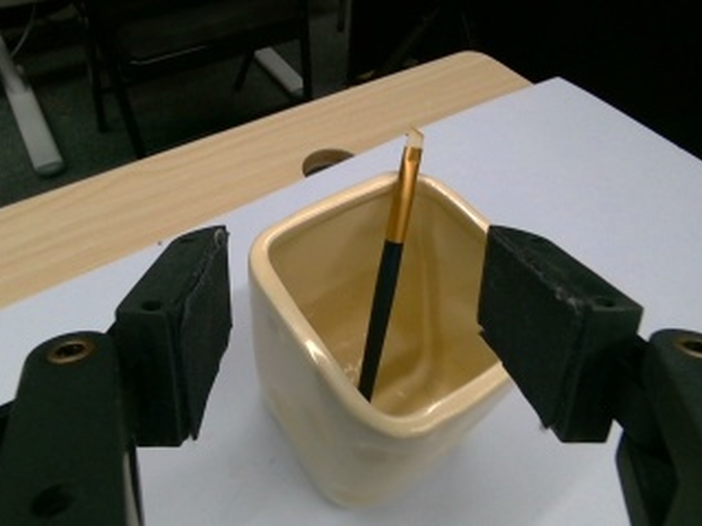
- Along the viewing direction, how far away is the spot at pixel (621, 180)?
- 36.8 centimeters
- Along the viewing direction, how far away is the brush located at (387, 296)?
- 18.4 centimeters
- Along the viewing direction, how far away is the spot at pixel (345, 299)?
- 21.4 centimeters
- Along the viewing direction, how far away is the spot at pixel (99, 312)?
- 25.0 centimeters
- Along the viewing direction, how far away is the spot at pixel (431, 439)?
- 12.8 centimeters
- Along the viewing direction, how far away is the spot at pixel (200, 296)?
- 8.4 centimeters
